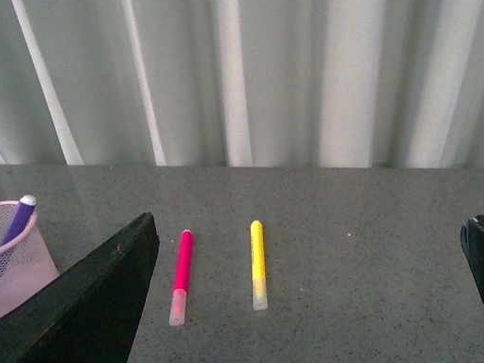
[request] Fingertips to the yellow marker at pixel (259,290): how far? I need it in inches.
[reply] 13.7 inches.
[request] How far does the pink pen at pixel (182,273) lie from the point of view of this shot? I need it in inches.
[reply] 17.1 inches.
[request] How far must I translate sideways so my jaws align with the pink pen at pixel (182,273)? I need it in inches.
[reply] 4.5 inches left.
